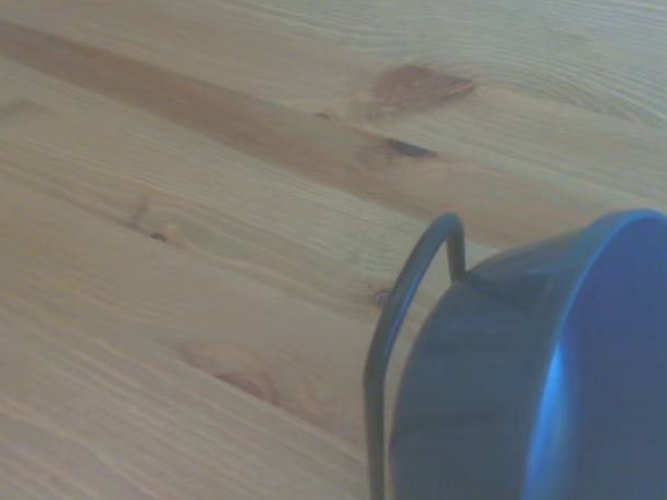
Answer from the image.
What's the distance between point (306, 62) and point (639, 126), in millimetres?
168 mm or so.

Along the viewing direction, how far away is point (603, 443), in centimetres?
23.9 cm from the camera.

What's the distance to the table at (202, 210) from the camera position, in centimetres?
Approximately 32.1 cm.

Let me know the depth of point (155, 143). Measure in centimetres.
About 34.6 cm from the camera.

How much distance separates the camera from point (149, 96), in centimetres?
Depth: 36.3 cm.

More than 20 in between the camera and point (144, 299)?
no

